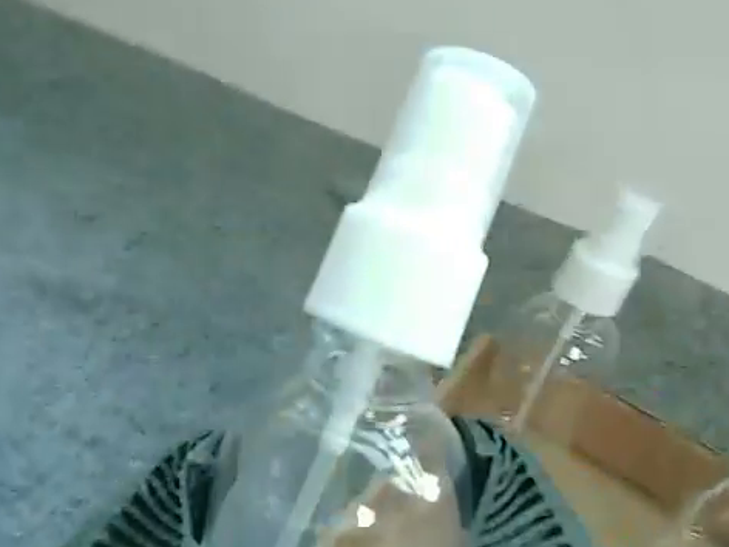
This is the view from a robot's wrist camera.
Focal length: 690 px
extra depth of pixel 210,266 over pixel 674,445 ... 9.2 cm
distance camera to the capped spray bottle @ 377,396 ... 10.5 cm
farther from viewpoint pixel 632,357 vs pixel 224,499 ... pixel 632,357
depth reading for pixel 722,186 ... 37.0 cm
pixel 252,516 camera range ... 10.8 cm
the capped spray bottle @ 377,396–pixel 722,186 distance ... 32.9 cm
